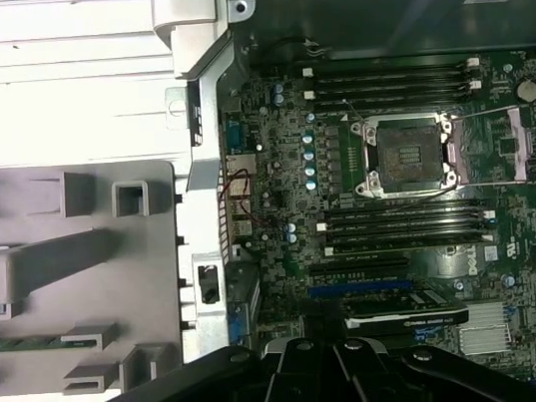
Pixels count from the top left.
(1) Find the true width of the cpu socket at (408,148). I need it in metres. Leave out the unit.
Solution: 0.082
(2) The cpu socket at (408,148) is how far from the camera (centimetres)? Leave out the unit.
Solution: 35.9
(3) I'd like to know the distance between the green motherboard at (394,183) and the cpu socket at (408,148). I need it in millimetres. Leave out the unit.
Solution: 34
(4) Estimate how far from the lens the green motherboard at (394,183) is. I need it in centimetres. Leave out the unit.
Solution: 35.7
